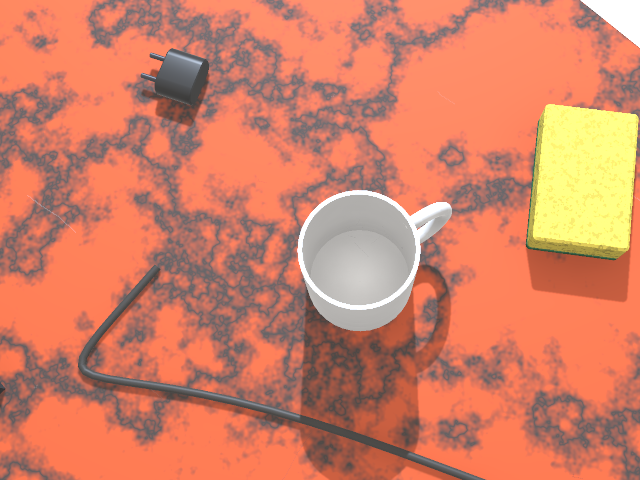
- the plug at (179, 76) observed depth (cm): 72.7
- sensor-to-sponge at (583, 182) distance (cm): 67.9
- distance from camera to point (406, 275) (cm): 69.9
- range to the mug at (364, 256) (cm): 70.4
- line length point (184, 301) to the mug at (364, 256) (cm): 14.5
